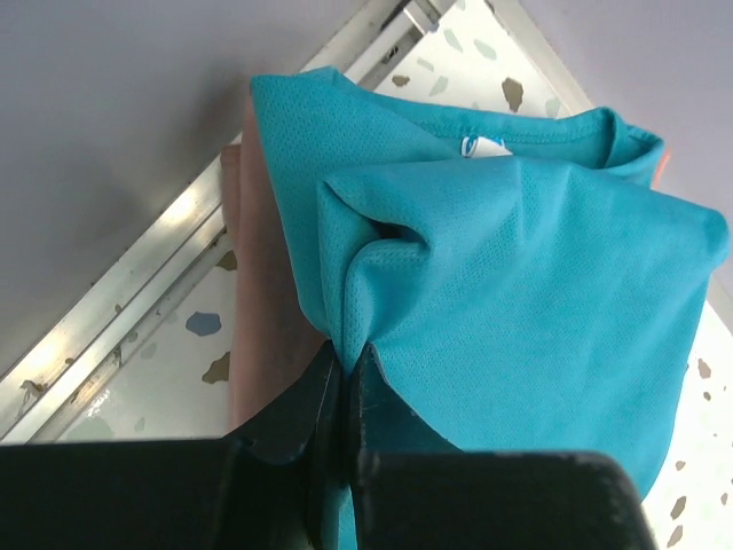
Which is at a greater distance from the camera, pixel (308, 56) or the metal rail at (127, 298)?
pixel (308, 56)

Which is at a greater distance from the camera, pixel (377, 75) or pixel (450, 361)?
pixel (377, 75)

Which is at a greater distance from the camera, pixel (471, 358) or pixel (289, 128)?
pixel (471, 358)

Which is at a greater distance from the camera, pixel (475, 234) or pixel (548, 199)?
pixel (548, 199)

